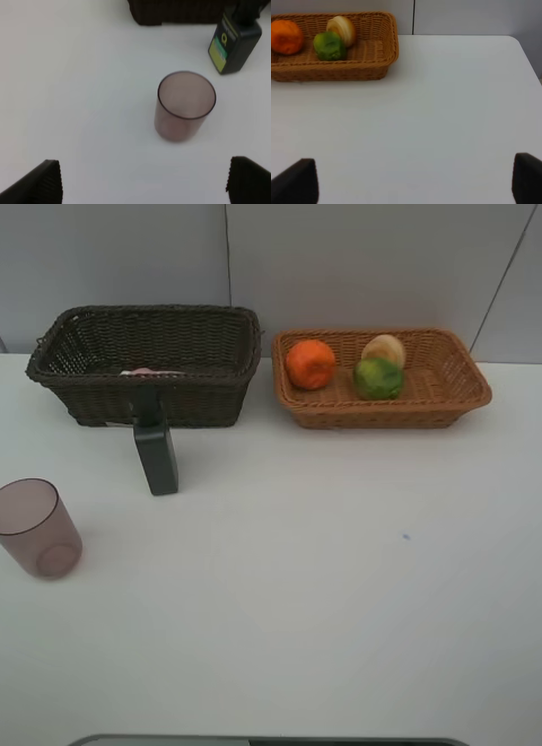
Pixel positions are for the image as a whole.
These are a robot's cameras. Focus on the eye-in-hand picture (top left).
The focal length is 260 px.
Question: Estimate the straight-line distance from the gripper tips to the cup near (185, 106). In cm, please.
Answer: 25.5 centimetres.

